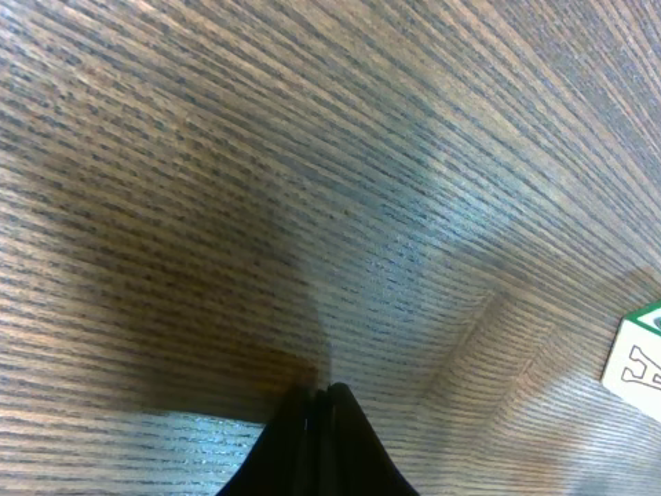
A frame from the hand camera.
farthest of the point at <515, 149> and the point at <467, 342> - The point at <467, 342>
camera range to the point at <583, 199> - 5 inches
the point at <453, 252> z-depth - 4 inches
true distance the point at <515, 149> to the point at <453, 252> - 1 inch
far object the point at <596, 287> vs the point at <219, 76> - The point at <596, 287>
